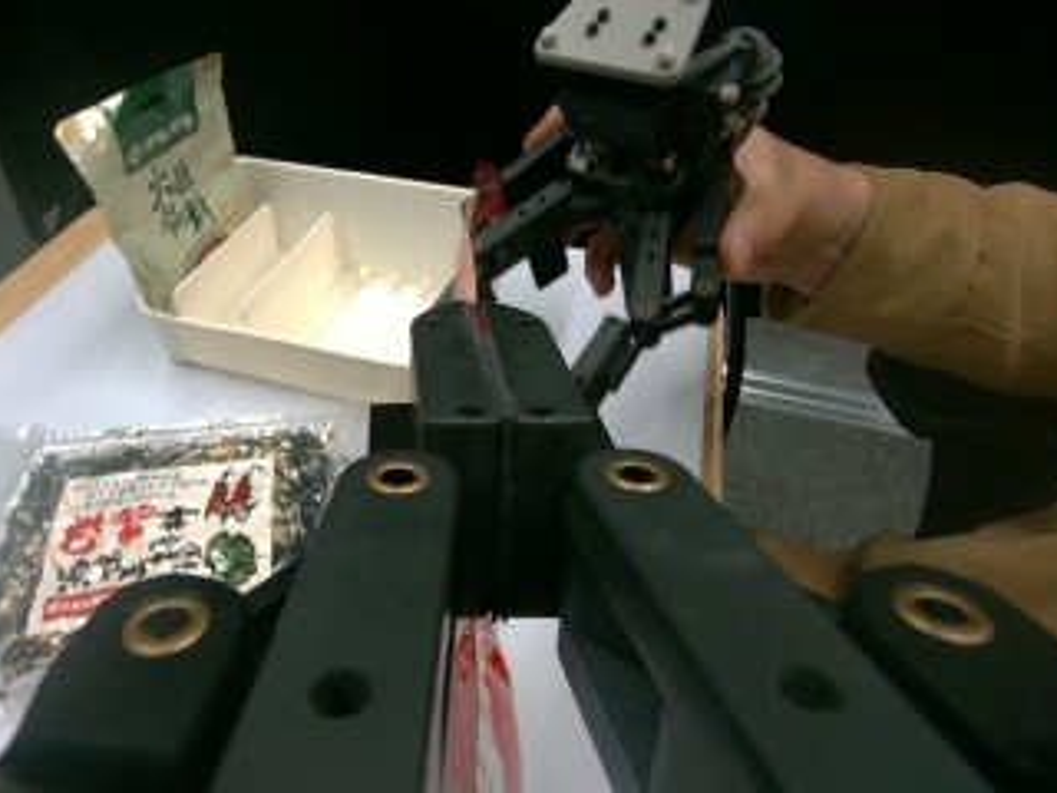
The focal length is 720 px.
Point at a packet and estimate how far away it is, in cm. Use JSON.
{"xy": [146, 140], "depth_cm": 44.7}
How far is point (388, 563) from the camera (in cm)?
6.4
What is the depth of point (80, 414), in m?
0.47
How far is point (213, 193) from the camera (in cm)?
51.3
